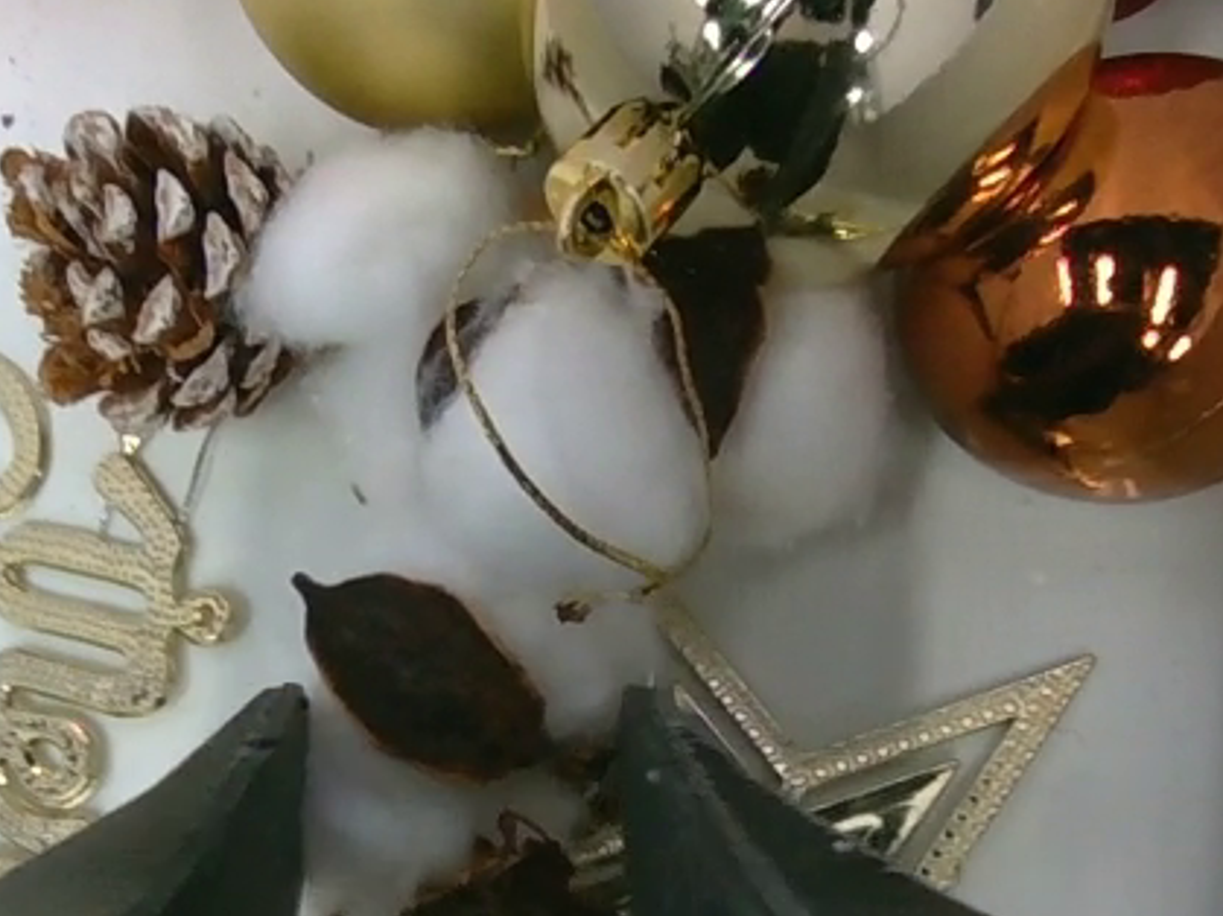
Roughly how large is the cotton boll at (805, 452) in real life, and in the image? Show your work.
Physical span: about 2.8 cm
Endpoints: (805, 287), (805, 541)
Span in pixels = 541 - 287 = 254 px
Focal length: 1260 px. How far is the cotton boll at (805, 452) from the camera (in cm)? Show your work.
Distance = focal length * physical span / span in pixels = 1260 * 2.8 / 254 = 13.9 cm
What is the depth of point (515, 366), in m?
0.127
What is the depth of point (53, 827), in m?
0.178
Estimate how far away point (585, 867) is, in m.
0.147
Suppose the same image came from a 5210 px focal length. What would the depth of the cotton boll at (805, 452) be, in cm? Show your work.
Distance = focal length * physical span / span in pixels = 5210 * 2.8 / 254 = 57.4 cm
